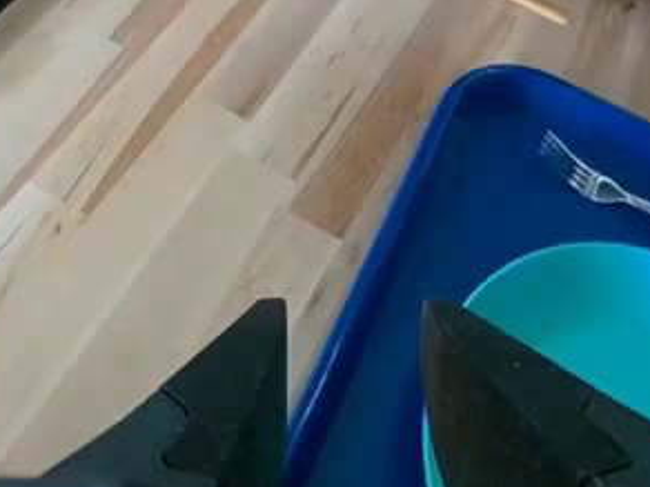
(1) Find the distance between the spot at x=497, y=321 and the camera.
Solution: The image puts the spot at x=497, y=321 at a depth of 416 mm.
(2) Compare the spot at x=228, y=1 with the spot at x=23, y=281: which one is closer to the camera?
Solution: In this photo, of the spot at x=228, y=1 and the spot at x=23, y=281, the one closer to the camera is the spot at x=23, y=281.
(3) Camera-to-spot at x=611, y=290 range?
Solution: The image puts the spot at x=611, y=290 at a depth of 443 mm.
